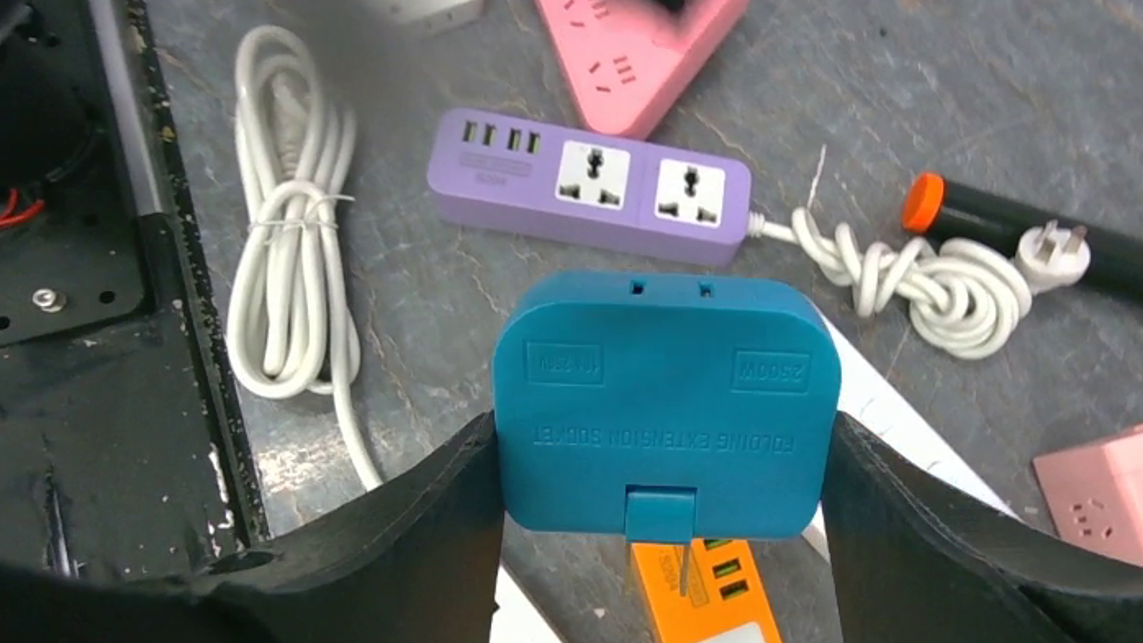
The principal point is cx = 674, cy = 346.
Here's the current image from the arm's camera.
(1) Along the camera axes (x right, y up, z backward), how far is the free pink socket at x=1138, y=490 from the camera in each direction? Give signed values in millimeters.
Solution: [213, -66, -322]
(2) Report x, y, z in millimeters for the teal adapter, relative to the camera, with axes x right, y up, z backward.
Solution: [-1, -5, -126]
